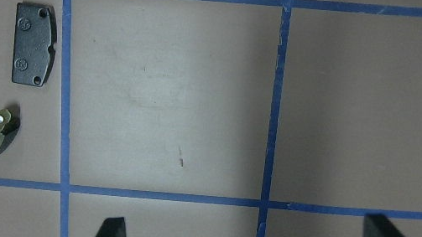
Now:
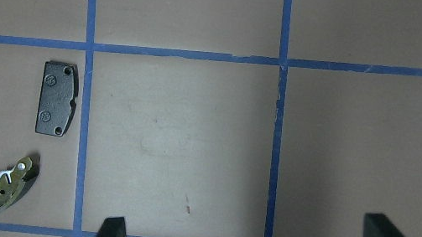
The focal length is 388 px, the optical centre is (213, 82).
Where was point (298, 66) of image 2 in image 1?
[303, 7]
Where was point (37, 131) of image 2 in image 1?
[14, 80]
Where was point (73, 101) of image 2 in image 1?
[51, 48]
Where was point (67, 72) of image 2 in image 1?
[42, 15]
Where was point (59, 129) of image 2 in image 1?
[38, 78]
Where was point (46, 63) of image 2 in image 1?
[18, 4]
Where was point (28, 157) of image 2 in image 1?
[6, 108]
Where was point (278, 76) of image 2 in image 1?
[281, 18]
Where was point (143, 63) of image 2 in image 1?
[128, 4]
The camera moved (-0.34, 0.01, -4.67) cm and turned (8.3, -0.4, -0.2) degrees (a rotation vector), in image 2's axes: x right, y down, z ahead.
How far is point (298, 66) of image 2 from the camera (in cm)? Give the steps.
In image 1: (303, 7)
Lens distortion: small
Corrected for the turn = (303, 7) rotated by (-8.3, 0.4, 0.2) degrees = (304, 64)
Disparity in x = 304 - 298 = 6 px, too small to triangulate
Depth ≈ 47.6 cm
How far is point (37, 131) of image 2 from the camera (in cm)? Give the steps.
In image 1: (14, 80)
Lens distortion: small
Corrected for the turn = (14, 80) rotated by (-8.3, 0.4, 0.2) degrees = (15, 136)
Disparity in x = 15 - 37 = -22 px
Pixels from centre = 15 - 213 = -198 px
Depth = (focal length * move right - pixels from centre * move ahead) / disparity = (388 * (-0.34) - (-198) * (-4.67)) / (-22) = (-131.92 - 924.66) / (-22) = -1056.58 / (-22) = 48.0 cm
